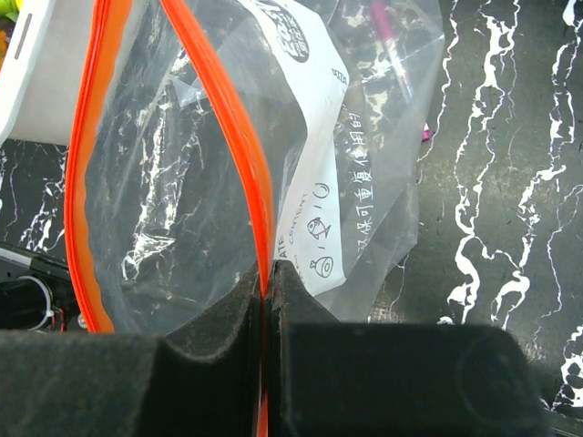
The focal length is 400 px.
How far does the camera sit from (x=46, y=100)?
1.159 ft

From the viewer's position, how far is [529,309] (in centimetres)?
34.2

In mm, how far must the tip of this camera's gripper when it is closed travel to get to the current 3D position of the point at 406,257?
251

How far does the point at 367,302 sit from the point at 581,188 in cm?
20.7

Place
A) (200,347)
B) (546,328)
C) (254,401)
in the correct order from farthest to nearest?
(546,328) → (254,401) → (200,347)

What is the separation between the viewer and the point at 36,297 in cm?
44.2

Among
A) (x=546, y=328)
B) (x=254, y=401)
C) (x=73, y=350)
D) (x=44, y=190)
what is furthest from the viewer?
(x=44, y=190)

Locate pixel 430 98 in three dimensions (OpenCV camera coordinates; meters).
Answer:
(0.127, -0.110, 0.362)

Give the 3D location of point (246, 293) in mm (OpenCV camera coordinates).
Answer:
(-13, 21, 110)

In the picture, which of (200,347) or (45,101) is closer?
(200,347)

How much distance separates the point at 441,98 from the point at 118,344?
0.38 m

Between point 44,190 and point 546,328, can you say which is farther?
point 44,190

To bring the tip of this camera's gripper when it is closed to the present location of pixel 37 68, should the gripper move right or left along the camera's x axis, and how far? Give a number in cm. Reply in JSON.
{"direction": "left", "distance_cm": 20.3}

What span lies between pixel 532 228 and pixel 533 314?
7.5 centimetres

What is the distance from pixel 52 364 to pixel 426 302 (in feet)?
1.21

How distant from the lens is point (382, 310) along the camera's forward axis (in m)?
0.38

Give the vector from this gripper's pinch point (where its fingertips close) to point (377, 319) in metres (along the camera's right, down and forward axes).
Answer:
(0.091, 0.078, 0.227)

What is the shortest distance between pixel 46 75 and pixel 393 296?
14.50 inches

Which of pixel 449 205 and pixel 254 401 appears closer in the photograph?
pixel 254 401

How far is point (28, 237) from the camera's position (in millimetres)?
489

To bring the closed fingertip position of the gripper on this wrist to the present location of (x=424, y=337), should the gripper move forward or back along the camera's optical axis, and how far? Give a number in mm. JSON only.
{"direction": "back", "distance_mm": 116}

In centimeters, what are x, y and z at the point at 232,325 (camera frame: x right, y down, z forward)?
(-1.3, 2.3, 8.6)

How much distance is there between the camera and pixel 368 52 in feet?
1.19

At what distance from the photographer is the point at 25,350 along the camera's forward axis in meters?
0.03

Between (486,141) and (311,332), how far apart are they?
0.37 meters

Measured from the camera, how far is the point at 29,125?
35.5 centimetres

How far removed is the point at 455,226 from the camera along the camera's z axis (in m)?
0.36
